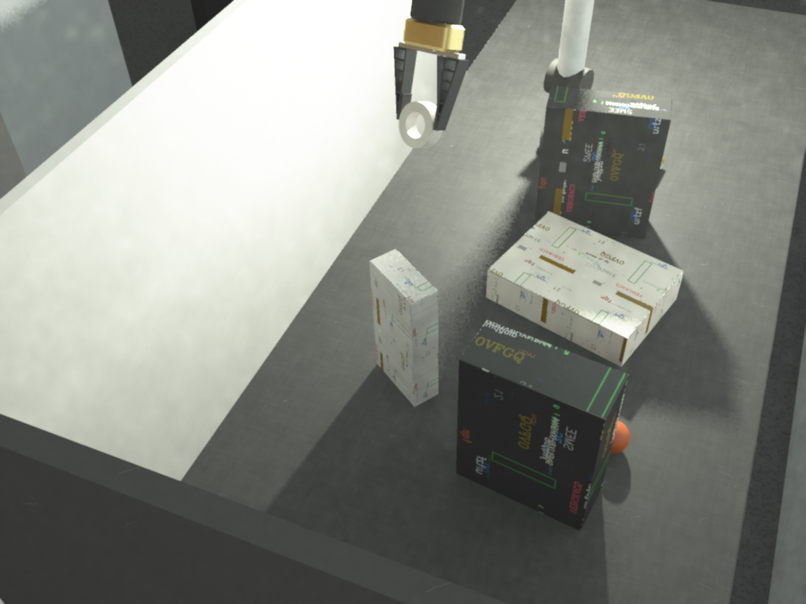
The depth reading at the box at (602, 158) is 1.23 meters.
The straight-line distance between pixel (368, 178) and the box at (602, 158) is 0.85 meters.
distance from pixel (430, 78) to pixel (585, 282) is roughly 1.19 meters
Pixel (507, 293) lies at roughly 1.20 meters from the camera.
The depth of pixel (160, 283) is 1.32 meters.
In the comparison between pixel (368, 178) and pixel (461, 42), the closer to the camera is pixel (461, 42).
